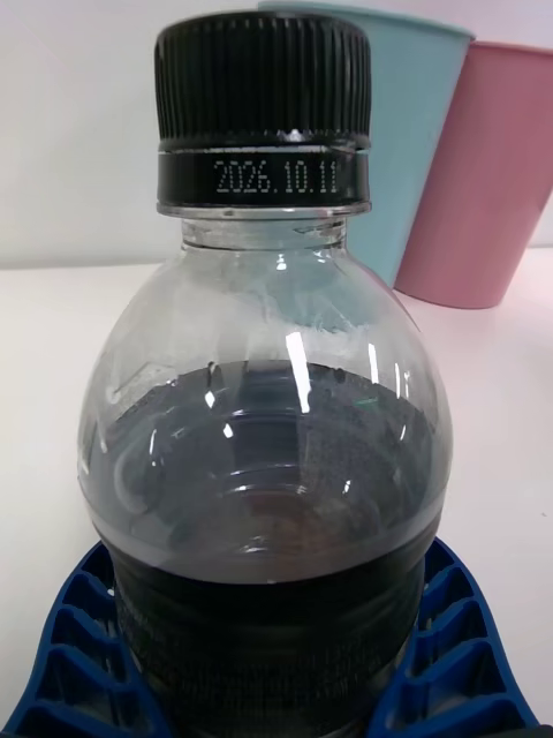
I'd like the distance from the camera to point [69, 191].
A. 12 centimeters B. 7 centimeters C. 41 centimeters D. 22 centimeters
C
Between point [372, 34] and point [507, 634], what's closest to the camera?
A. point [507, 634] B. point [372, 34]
A
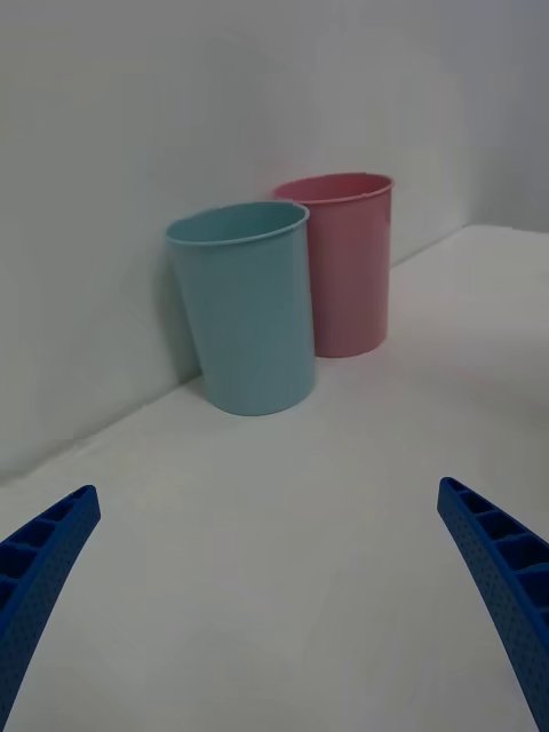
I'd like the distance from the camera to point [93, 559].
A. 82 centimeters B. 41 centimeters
B
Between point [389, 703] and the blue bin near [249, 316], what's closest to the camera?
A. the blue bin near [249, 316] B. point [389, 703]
B
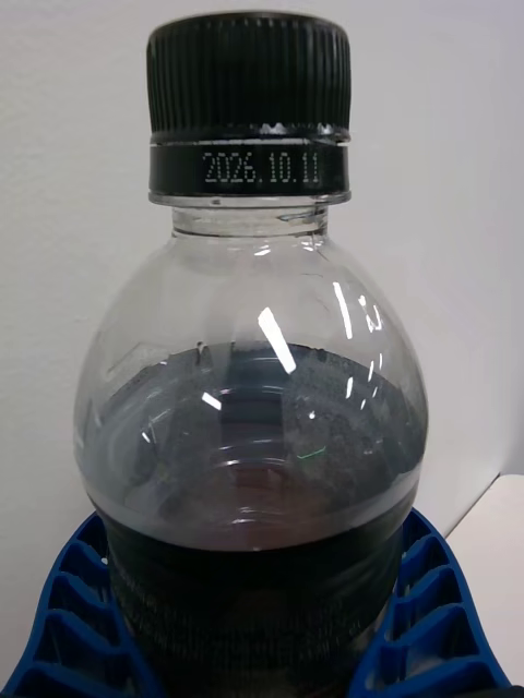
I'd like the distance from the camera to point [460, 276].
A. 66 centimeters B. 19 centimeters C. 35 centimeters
C
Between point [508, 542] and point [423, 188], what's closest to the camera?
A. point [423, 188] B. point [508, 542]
A
